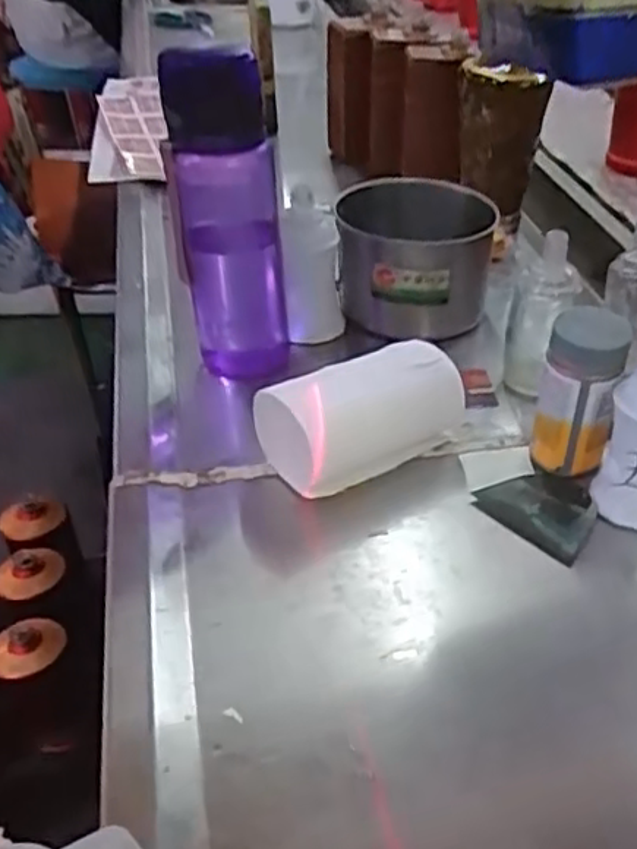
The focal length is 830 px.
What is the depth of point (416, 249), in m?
0.690
